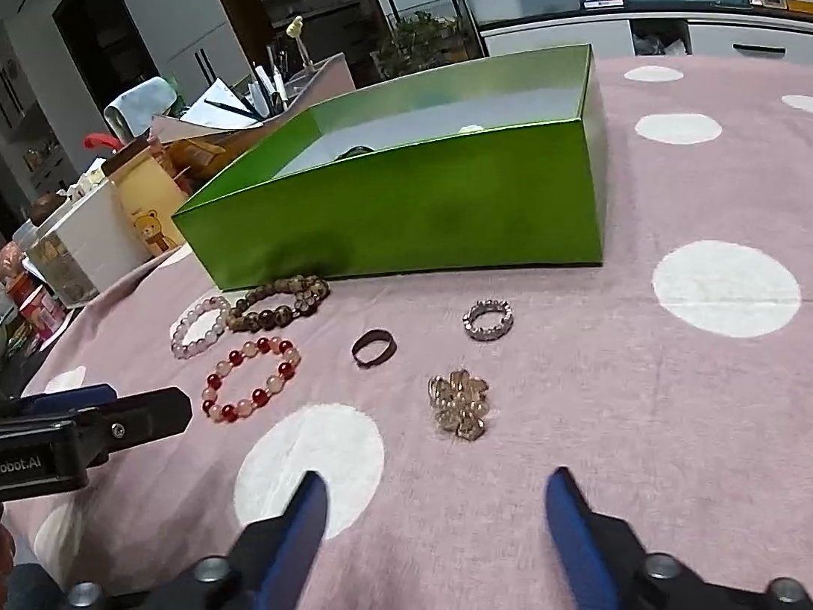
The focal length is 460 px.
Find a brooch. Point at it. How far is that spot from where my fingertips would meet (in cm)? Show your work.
Where the fingertips would meet: at (441, 487), depth ≈ 12.9 cm
Brooch: at (458, 404), depth ≈ 16.4 cm
Forward = object depth − fingertip depth = 16.4 − 12.9 = 3.5 cm
Right of the fingertips ≈ 0.6 cm
Down from the fingertips ≈ -2.1 cm
Total distance = √(forward² + right² + down²) = √(3.5² + 0.6² + (-2.1)²) = 4.1 cm
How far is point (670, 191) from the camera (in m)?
0.239
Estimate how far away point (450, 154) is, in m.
0.189
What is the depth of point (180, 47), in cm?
211.4
